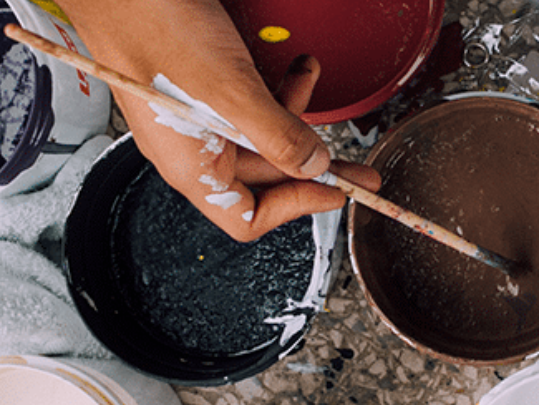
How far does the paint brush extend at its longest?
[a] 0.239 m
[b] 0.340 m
a
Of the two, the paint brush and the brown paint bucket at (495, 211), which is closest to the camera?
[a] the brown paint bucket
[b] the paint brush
b
